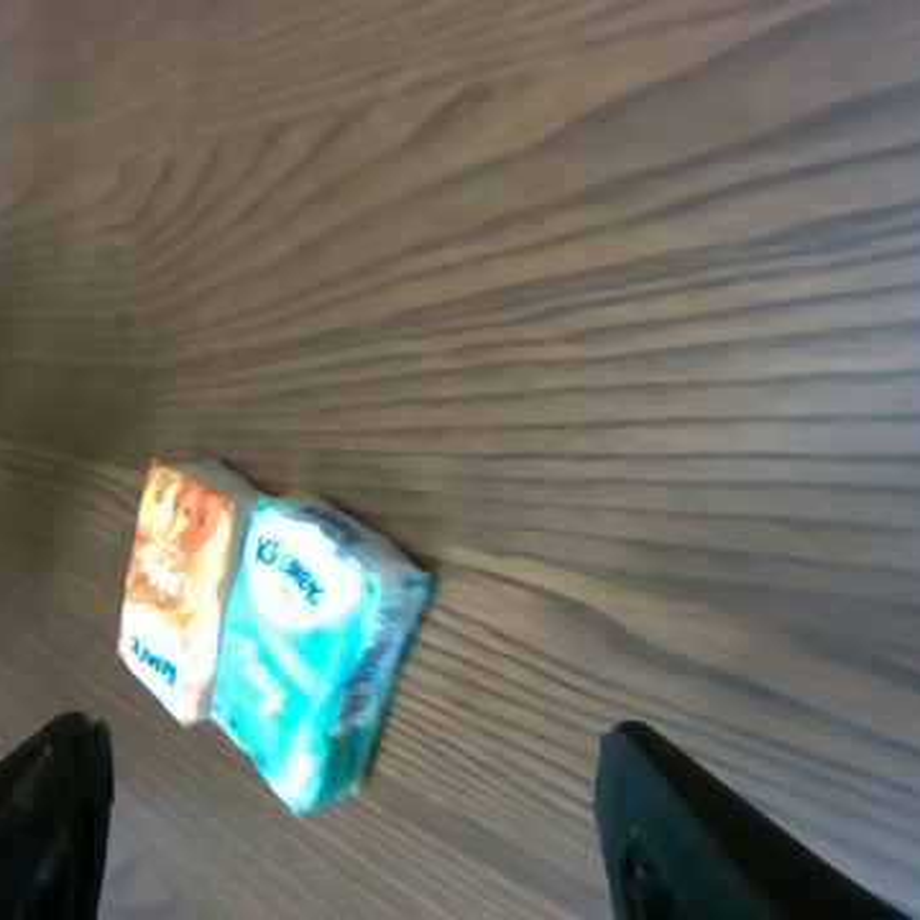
Looking down the gripper's axis, the fingertips are behind the teal packet by 4 inches.
Horizontally, the teal packet is offset from the gripper to the left.
